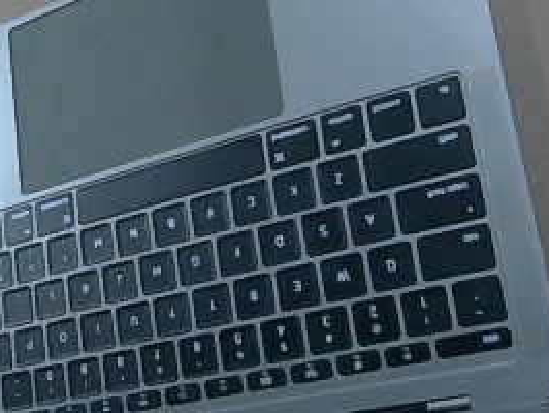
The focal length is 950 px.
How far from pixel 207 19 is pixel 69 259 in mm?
121

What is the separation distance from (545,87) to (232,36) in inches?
5.07

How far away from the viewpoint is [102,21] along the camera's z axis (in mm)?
434

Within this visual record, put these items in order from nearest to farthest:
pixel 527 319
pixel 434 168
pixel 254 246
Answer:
pixel 527 319 → pixel 434 168 → pixel 254 246

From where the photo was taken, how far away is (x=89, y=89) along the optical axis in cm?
43.0

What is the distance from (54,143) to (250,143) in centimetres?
10.2

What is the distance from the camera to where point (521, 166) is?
340 mm

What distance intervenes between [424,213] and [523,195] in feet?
0.12

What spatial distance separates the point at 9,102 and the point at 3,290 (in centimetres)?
9.0

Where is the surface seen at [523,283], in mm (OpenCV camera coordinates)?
(85, 27, 333)

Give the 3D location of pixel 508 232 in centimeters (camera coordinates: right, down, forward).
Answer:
(8.1, 0.9, 33.8)

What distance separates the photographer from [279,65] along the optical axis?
15.29 inches

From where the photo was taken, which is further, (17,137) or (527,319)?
(17,137)

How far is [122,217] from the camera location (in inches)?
16.13

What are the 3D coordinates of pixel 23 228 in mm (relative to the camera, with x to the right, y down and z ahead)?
(-115, 10, 433)

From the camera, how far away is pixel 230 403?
37.4 centimetres

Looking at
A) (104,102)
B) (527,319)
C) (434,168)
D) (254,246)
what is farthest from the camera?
(104,102)

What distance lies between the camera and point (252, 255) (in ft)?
1.24

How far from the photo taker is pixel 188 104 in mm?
405

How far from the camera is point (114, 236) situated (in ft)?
1.34

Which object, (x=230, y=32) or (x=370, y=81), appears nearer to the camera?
(x=370, y=81)

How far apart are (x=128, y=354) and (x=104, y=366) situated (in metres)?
0.01

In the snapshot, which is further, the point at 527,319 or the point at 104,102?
the point at 104,102
